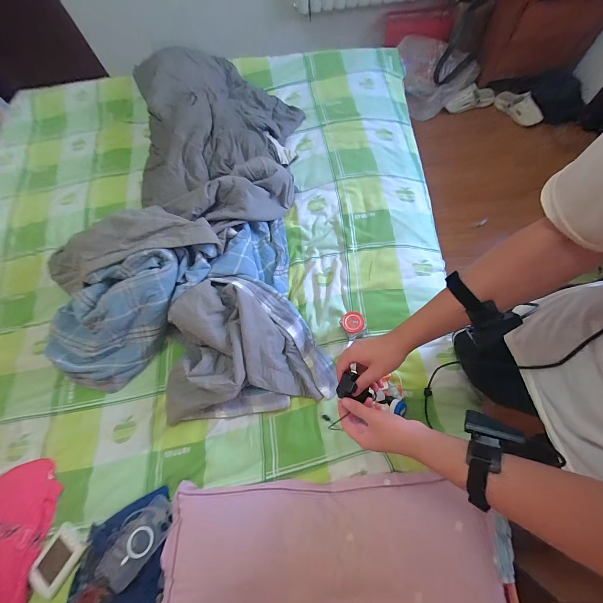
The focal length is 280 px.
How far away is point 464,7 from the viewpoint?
151.7cm

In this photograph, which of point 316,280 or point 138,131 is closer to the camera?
point 316,280

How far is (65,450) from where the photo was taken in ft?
2.560

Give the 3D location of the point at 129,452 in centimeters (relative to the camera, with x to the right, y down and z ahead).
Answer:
(-46.3, 40.8, 76.4)

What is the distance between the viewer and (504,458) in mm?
346

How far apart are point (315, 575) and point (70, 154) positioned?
1.641 meters

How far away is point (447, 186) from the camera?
1627 mm

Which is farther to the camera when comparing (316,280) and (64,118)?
(64,118)

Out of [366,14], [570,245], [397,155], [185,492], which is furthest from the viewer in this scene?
[366,14]

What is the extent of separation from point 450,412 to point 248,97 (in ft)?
4.392

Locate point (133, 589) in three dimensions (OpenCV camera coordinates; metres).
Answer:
(-0.364, 0.623, 0.613)

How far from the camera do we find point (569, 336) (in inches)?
17.59

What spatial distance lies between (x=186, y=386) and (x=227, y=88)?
1149mm

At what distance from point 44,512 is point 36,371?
0.390m

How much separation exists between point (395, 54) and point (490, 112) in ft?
2.554

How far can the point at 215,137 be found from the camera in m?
1.003

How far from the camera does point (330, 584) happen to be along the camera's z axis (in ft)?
1.881

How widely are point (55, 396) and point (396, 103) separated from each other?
1.656 metres

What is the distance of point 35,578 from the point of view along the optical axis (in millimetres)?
655

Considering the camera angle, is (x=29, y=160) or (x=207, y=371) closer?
(x=207, y=371)

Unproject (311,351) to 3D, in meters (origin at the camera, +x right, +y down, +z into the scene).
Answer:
(0.028, 0.143, 0.813)

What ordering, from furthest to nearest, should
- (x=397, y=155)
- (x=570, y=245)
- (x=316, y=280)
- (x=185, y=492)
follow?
(x=397, y=155), (x=316, y=280), (x=185, y=492), (x=570, y=245)

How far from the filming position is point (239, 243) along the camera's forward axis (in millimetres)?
895
